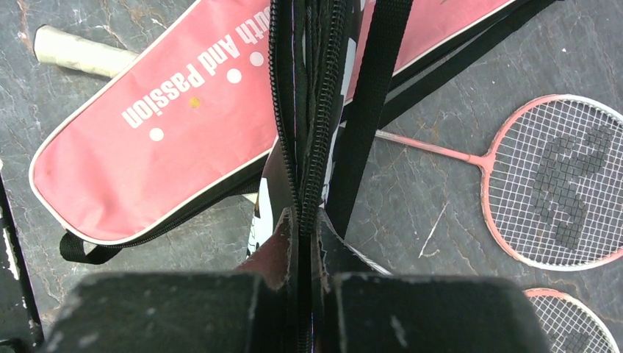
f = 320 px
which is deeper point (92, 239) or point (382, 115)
point (382, 115)
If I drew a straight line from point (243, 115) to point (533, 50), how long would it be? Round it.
33 centimetres
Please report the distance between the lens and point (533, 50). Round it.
35 centimetres
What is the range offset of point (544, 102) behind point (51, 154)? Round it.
11 centimetres
